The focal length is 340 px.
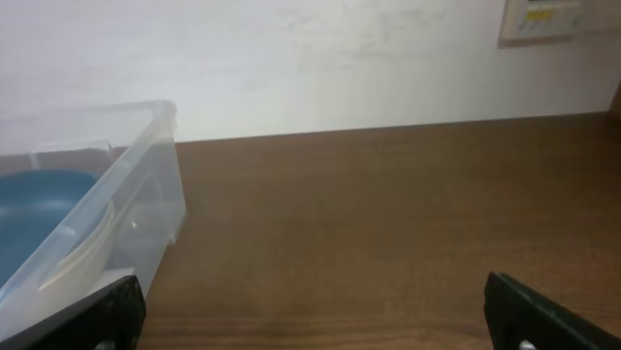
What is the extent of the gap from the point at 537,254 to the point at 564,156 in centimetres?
23.9

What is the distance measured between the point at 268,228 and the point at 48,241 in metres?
0.23

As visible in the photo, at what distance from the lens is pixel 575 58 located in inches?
22.33

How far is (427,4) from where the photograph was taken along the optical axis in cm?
52.5

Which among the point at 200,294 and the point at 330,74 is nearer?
the point at 200,294

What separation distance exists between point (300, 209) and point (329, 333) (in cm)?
17.3

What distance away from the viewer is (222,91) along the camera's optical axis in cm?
58.9

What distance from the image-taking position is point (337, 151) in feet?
1.81

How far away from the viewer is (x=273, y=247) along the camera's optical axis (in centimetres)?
36.5

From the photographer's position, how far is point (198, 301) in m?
0.31

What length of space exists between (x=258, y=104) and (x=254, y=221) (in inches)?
10.53

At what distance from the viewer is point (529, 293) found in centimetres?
7.9

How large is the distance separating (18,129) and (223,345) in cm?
34.0

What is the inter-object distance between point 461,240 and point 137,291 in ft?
1.10

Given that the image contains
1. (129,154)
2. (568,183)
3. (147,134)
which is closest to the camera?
(129,154)

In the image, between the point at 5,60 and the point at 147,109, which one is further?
the point at 5,60

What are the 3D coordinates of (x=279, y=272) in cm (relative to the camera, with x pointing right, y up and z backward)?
(-3.1, -9.6, -33.3)

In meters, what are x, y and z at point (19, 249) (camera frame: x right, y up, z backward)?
(-0.301, -0.078, -0.345)

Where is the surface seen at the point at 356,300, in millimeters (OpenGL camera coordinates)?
(40, -110, -299)

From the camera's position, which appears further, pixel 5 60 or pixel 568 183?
pixel 5 60

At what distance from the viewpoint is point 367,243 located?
361mm

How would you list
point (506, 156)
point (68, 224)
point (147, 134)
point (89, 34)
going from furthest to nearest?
point (89, 34), point (506, 156), point (147, 134), point (68, 224)

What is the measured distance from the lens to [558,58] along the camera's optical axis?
1.859 feet
